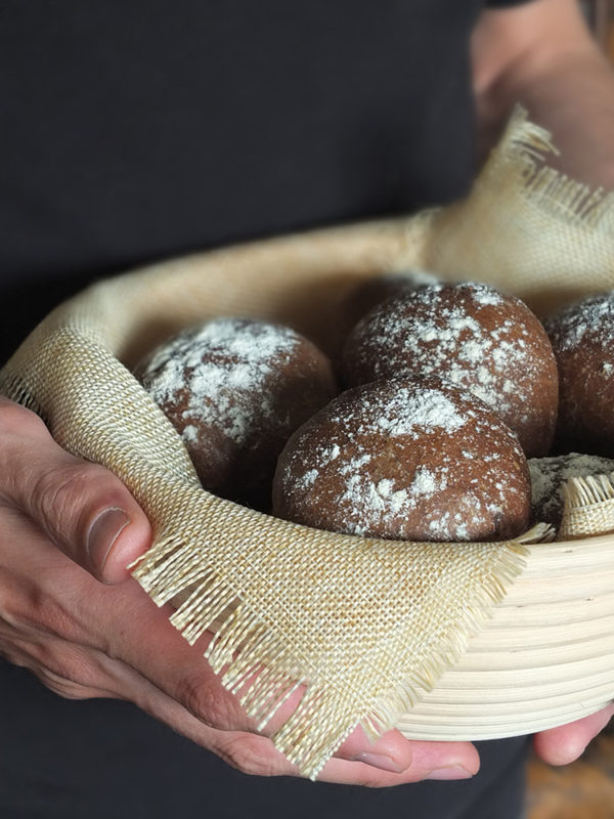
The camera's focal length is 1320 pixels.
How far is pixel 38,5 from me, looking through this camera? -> 53.6 cm
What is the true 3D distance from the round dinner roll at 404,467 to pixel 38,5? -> 26.0 cm
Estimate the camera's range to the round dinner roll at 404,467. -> 41.2 cm
